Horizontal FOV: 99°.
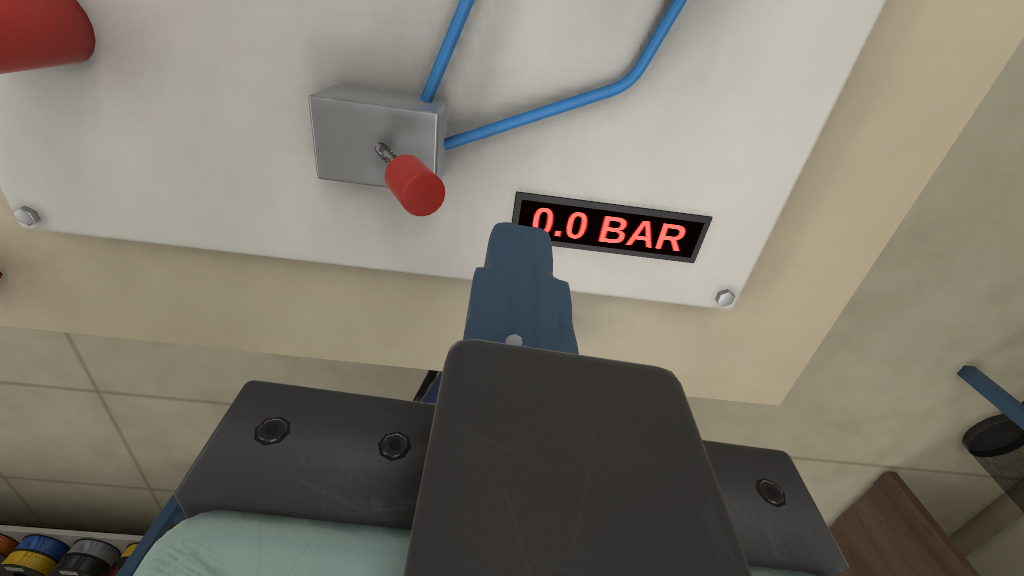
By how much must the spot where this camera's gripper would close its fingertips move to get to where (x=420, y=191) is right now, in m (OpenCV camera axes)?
(-0.036, -0.026, 0.009)

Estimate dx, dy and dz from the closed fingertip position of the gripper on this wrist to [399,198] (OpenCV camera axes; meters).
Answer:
(-0.044, -0.023, 0.010)

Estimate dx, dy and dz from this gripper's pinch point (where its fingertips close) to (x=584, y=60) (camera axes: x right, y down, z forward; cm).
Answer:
(3.5, -10.2, 5.9)

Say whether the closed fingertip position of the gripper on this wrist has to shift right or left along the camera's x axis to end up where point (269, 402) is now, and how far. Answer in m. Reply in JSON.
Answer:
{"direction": "left", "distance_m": 0.039}

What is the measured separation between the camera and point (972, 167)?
3.647ft

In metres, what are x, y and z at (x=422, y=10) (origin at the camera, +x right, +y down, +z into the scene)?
(-0.042, -0.131, 0.207)

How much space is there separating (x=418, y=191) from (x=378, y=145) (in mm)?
57

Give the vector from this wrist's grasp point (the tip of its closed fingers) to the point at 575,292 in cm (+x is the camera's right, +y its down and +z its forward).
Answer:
(4.4, 1.4, 15.5)

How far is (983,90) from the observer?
0.239m

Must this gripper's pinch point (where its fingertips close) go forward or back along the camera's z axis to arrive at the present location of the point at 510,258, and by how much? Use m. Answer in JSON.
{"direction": "back", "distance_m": 0.027}

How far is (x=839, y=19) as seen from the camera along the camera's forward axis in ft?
0.678

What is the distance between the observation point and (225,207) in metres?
0.261

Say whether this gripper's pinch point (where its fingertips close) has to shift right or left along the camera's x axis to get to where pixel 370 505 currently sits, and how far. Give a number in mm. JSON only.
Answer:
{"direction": "left", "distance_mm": 20}

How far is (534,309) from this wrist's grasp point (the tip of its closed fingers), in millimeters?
48

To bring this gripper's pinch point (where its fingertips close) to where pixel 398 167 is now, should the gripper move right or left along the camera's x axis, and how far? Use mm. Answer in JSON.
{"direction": "left", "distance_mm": 45}

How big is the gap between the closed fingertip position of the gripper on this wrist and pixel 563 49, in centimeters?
12.3

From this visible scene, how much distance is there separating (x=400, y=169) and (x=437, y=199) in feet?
0.059

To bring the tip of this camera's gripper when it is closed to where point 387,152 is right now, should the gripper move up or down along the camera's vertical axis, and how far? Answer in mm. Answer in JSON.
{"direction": "up", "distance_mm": 50}

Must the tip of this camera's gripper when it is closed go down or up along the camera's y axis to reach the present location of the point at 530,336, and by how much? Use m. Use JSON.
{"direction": "down", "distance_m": 0.022}
